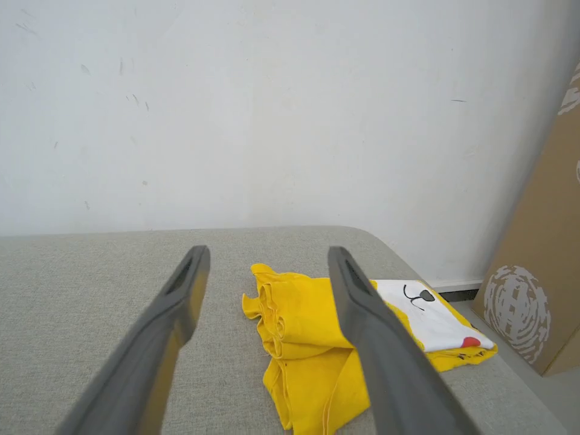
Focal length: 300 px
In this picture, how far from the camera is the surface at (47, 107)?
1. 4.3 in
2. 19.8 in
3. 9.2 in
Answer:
2
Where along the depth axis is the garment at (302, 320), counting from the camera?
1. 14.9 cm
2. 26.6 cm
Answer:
2
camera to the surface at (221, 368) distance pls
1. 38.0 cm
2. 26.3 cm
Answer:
2
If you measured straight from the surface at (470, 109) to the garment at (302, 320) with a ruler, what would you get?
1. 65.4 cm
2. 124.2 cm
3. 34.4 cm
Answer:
1
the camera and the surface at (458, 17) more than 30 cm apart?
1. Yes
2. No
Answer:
1
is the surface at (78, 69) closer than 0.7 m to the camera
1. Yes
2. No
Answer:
1
